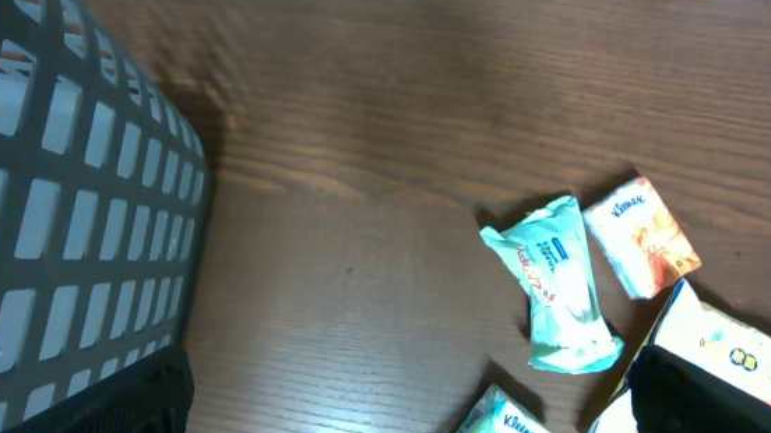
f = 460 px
Question: Could you check if the green packet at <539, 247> is to the left or right of the grey basket at <84, 176> in this image?
Answer: right

Question: If the robot picked up the green packet and carried it over to the grey basket at <84, 176>, would it move up or down in the image?
Answer: up

Question: which direction in depth does the grey basket at <84, 176> travel to get to the green packet: farther from the camera or closer to it?
Answer: farther

